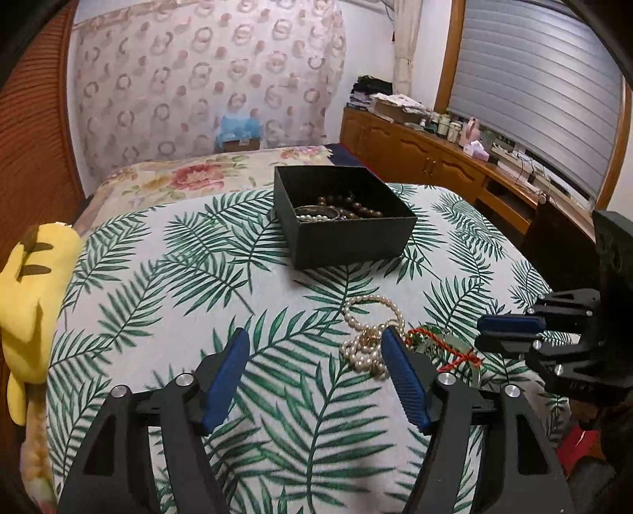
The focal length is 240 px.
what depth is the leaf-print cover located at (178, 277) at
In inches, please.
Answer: 8.3 inches
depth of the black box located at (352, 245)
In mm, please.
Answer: 233 millimeters
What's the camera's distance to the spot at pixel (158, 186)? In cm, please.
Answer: 90.1 centimeters
